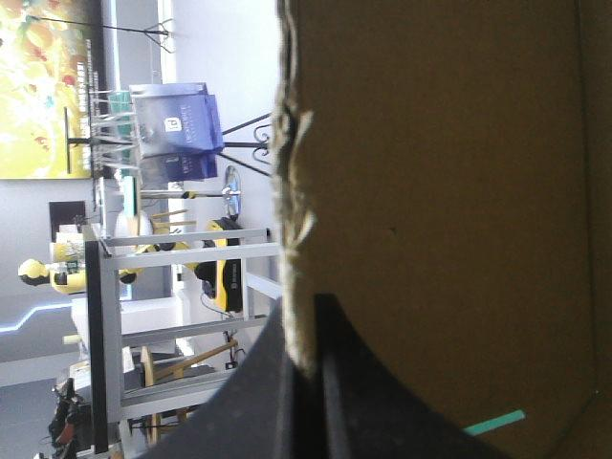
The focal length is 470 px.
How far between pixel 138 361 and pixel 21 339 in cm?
130.3

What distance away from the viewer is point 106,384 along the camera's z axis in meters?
1.636

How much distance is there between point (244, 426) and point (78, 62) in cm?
450.9

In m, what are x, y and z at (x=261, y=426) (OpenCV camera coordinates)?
(-0.006, 0.030, 0.065)

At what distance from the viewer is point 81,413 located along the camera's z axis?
201.4 cm

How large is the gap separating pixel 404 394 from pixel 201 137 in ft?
6.452

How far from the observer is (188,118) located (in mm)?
1949

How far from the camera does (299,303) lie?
0.093 meters

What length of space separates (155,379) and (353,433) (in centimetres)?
340.3

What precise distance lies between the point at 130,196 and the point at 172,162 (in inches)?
32.11

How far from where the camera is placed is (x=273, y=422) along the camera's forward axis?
0.067 m

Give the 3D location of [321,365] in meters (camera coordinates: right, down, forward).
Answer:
(0.004, 0.029, 0.086)

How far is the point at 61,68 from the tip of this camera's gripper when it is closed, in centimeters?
447.7

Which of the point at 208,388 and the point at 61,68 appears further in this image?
the point at 61,68

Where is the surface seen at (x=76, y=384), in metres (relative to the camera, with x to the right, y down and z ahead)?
(-1.075, 0.857, 2.283)

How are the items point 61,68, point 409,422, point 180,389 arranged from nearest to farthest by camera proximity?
point 409,422 → point 180,389 → point 61,68

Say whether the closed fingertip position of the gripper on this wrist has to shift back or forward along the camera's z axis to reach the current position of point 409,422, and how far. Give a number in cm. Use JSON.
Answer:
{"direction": "back", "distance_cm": 5.4}

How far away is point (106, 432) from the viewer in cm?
166.7

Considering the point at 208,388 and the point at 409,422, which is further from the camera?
the point at 208,388

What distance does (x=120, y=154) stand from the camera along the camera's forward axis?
203.7cm

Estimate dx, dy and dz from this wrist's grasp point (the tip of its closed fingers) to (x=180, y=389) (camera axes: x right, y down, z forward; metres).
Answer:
(-0.479, 0.690, 1.746)

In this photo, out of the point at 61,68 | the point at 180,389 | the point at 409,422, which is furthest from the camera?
the point at 61,68

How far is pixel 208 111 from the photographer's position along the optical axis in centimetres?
198.1

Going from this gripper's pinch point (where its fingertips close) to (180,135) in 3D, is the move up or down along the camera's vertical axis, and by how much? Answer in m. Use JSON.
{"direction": "up", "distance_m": 0.321}

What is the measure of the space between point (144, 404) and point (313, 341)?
187.7 centimetres

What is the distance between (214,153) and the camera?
6.582ft
